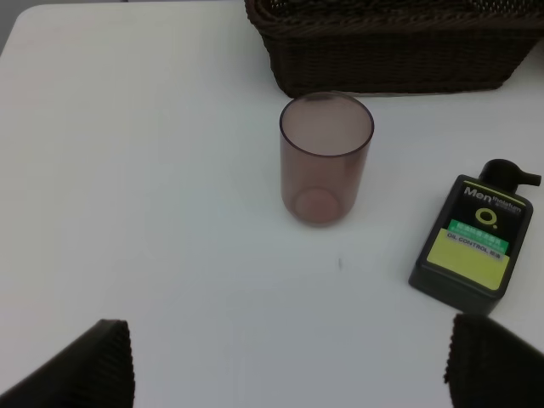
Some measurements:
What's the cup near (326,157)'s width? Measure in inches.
2.5in

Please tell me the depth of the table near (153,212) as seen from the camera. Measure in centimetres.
46.2cm

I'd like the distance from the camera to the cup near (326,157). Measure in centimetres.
36.5cm

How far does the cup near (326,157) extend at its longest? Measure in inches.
4.5in

